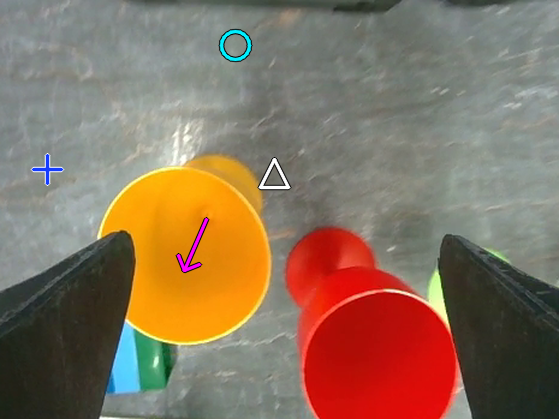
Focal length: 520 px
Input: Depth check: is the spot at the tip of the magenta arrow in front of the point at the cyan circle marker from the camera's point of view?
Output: yes
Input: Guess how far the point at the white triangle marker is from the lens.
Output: About 41 centimeters from the camera.
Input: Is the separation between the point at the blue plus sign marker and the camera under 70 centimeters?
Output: yes
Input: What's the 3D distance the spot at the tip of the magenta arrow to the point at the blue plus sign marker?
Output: It comes to 20 centimeters.
